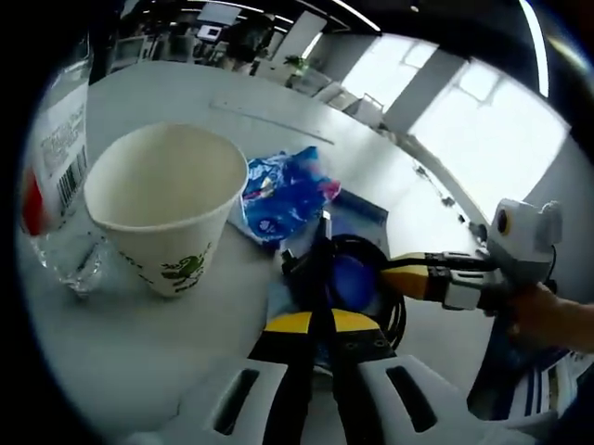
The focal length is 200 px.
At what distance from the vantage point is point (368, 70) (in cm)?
282.4

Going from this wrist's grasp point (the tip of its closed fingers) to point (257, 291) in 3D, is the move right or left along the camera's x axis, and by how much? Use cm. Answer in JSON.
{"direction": "left", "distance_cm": 3.8}

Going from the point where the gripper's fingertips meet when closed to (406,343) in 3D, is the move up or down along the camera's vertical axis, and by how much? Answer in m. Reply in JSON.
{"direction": "down", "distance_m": 0.066}

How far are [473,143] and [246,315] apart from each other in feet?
8.636

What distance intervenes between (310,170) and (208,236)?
6.36 inches

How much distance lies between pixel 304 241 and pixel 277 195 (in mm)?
50

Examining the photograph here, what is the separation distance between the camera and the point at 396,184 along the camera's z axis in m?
0.504

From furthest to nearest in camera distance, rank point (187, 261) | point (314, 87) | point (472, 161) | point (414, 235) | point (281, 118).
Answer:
point (314, 87), point (472, 161), point (281, 118), point (414, 235), point (187, 261)

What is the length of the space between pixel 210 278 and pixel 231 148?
0.275 feet

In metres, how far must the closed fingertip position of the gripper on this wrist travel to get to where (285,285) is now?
0.026

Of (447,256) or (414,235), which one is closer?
(447,256)

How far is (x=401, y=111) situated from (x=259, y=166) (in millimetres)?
3092

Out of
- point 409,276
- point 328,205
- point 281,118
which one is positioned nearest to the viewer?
point 409,276

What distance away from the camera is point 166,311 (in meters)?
0.085

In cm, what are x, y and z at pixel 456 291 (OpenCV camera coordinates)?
(11.5, 5.1, 12.6)

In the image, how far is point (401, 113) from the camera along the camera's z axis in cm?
237.0

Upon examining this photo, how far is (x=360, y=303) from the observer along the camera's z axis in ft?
0.512

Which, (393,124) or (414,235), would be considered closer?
(414,235)

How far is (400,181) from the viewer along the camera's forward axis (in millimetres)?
554

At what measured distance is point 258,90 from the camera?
1.630ft

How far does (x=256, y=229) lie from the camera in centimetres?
14.3

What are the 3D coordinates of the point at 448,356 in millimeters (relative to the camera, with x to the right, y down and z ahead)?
(176, 169, 176)

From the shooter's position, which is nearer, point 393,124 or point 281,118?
point 281,118

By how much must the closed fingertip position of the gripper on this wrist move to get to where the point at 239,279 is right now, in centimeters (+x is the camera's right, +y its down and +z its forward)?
(-5.1, -1.6, 0.3)

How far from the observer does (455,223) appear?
703 millimetres

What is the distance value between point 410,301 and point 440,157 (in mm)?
2492

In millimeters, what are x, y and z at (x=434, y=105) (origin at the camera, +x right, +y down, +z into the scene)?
(1620, -1703, 1939)
